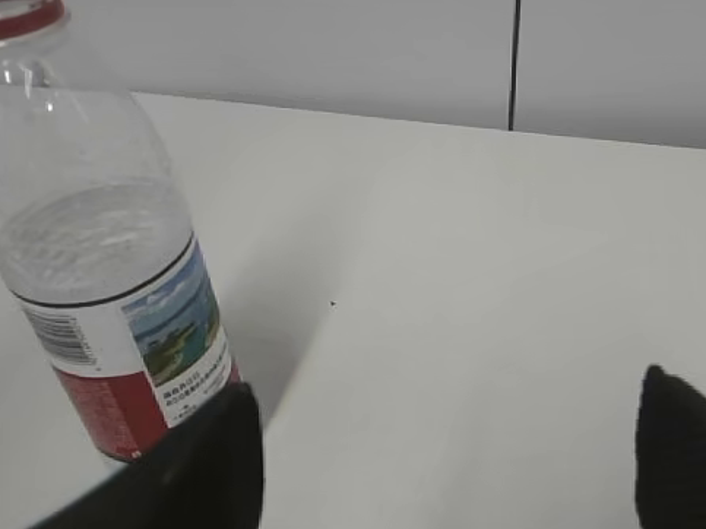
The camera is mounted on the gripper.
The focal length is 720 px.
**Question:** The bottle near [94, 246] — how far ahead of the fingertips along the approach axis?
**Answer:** 5.0 in

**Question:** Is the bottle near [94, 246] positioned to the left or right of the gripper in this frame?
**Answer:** left

